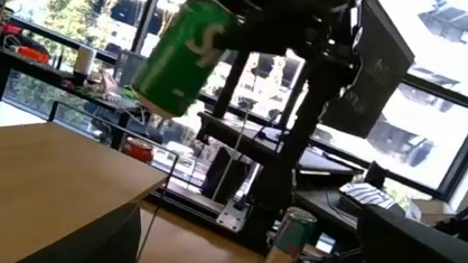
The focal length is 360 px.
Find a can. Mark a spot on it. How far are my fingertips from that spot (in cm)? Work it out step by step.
Where the fingertips would meet: pixel (247, 218), depth ≈ 11.0 cm
Can: pixel (183, 50), depth ≈ 35.0 cm
Forward = object depth - fingertip depth = 35.0 - 11.0 = 24.0 cm
Right of the fingertips ≈ -4.0 cm
Down from the fingertips ≈ -12.0 cm
Straight-line distance = √(forward² + right² + down²) = √(24.0² + (-4.0)² + (-12.0)²) = 27.1 cm
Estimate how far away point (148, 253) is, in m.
0.58
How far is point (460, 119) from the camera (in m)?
3.29
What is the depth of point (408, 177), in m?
3.44
